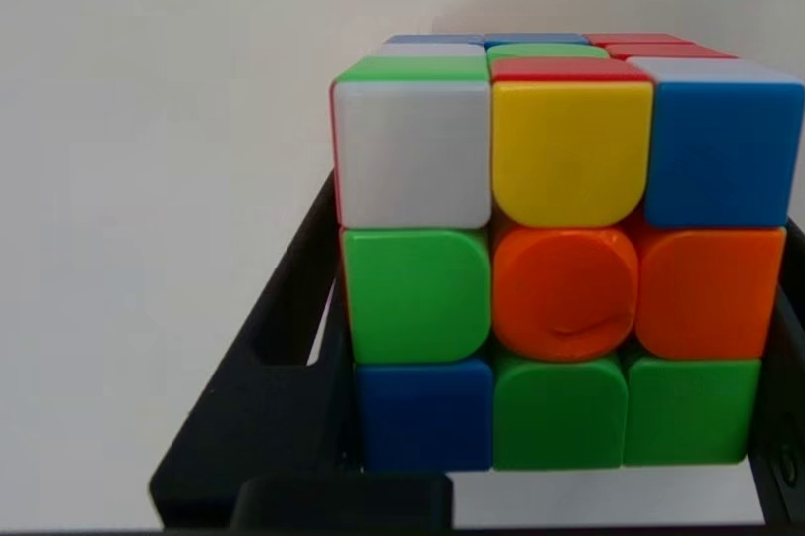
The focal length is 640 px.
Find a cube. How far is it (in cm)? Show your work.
Pixel: (728, 101)
Opposite edges: (650, 142), (798, 142)
Size in the image = 798 - 650 = 148 px
True size ~ 1.9 cm
Depth = focal length * true size / size in the image = 640 * 1.9 / 148 = 8.2 cm
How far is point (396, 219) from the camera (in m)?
0.083
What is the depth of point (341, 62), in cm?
15.5
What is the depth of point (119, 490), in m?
0.198
